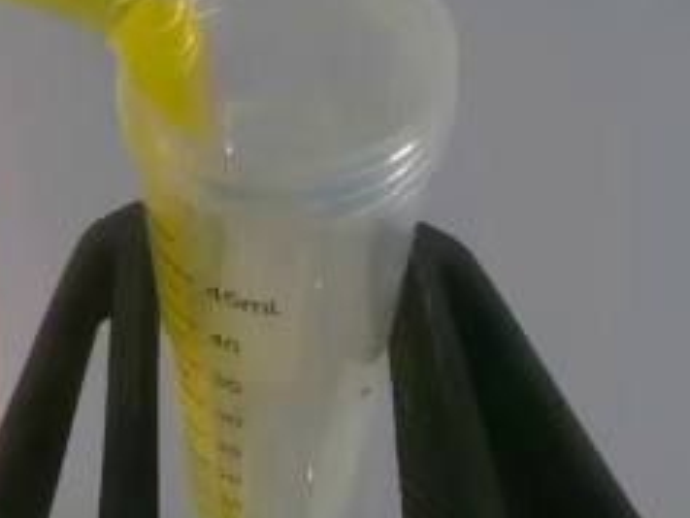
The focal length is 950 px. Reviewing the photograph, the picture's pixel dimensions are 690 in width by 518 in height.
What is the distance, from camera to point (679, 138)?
0.319 metres

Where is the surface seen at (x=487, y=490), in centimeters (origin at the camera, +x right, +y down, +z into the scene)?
(1.2, 2.0, 8.6)

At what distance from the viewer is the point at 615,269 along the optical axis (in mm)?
337

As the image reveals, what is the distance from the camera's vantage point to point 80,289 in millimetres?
108

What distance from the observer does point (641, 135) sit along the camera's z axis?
1.044 feet

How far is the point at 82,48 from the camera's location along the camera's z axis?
0.302m

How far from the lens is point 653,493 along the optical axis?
0.371 meters

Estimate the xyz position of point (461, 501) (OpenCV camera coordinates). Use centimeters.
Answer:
(1.0, 2.2, 8.7)

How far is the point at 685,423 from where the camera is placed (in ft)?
1.183

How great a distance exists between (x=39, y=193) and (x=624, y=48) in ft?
0.643

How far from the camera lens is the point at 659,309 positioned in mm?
343

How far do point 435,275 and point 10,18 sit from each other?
0.768ft

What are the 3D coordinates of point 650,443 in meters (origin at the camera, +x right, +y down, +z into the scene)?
(0.109, 0.068, 0.363)

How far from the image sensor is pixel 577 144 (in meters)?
0.319
